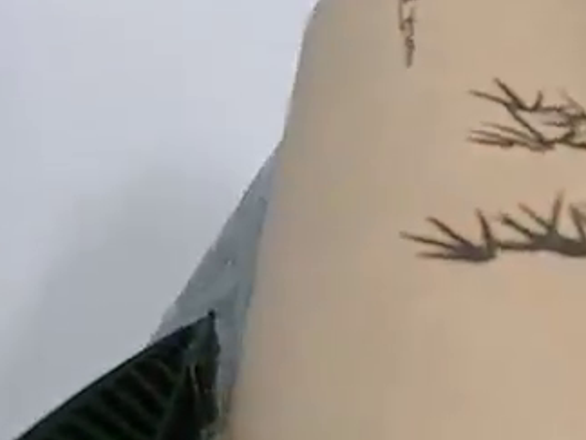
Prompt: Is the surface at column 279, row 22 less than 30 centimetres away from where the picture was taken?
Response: no

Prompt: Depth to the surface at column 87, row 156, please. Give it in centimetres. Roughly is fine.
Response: 39 centimetres.

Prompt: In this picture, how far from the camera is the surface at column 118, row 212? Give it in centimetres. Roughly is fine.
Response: 41 centimetres from the camera.

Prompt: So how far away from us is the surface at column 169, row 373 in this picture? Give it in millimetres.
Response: Approximately 118 millimetres.

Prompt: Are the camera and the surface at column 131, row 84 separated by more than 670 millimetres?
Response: no

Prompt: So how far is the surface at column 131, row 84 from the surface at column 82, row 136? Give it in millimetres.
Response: Roughly 34 millimetres in a straight line.

